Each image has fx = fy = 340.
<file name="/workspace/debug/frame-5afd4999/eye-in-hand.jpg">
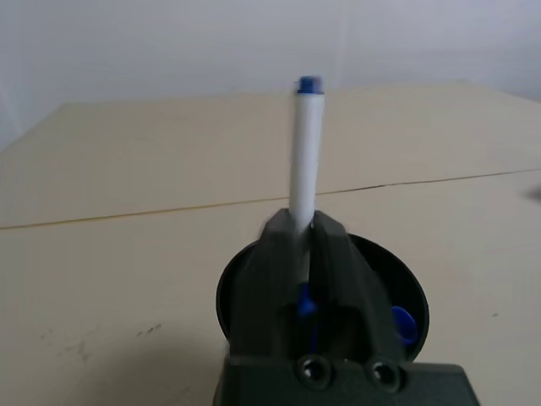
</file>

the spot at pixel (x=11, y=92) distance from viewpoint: 0.833 m
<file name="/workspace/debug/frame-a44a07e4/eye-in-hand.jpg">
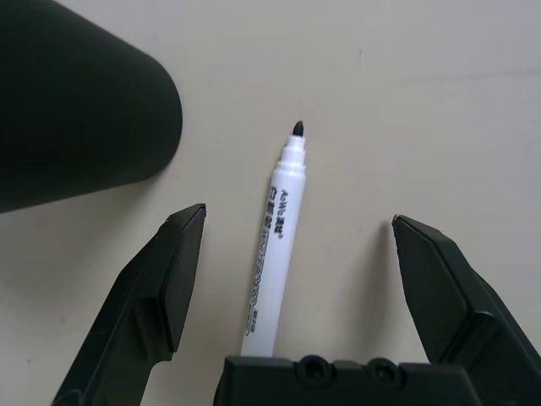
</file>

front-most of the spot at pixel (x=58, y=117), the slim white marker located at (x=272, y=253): the spot at pixel (x=58, y=117)
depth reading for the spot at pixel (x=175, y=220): 0.108 m
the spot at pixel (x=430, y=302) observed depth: 0.095 m
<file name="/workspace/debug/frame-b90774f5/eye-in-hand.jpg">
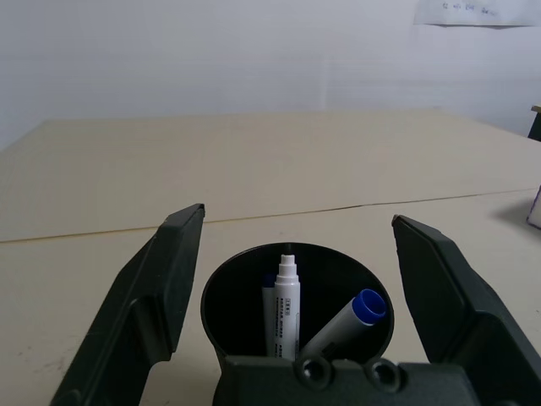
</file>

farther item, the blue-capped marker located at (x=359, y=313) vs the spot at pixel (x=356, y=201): the spot at pixel (x=356, y=201)
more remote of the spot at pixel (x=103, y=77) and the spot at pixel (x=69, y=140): the spot at pixel (x=103, y=77)
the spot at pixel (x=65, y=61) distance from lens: 0.805 m
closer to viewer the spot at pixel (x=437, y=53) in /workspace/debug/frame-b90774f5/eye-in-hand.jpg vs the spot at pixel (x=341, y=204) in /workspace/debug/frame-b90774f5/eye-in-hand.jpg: the spot at pixel (x=341, y=204) in /workspace/debug/frame-b90774f5/eye-in-hand.jpg
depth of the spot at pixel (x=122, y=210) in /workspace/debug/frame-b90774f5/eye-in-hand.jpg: 0.432 m
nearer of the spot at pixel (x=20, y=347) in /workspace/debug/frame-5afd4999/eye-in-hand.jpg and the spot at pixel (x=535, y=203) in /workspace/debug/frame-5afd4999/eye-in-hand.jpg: the spot at pixel (x=20, y=347) in /workspace/debug/frame-5afd4999/eye-in-hand.jpg
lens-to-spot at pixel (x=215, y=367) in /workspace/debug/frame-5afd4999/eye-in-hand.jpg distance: 0.230 m
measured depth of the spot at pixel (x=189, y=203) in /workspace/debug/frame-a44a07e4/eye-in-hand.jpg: 0.153 m
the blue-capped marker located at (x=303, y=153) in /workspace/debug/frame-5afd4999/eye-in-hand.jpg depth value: 0.115 m
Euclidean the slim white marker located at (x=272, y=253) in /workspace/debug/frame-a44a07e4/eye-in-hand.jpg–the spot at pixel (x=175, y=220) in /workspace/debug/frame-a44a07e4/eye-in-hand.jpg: 0.049 m
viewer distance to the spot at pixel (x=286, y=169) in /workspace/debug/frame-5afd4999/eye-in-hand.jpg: 0.458 m
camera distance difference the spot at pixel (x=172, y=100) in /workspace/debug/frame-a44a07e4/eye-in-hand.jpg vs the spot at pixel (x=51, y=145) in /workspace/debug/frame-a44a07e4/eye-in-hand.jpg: 0.053 m
